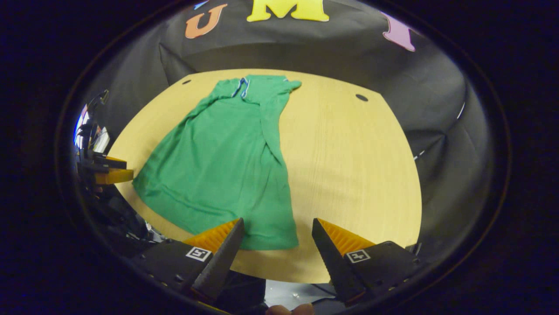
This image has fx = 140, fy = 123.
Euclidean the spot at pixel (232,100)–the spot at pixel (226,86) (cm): 13
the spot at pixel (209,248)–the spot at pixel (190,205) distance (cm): 15
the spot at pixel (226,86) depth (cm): 41
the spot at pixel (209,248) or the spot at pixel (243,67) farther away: spot at pixel (243,67)
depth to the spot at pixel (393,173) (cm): 24
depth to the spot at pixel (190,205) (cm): 19
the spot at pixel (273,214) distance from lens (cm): 19
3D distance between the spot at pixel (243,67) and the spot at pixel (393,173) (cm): 80
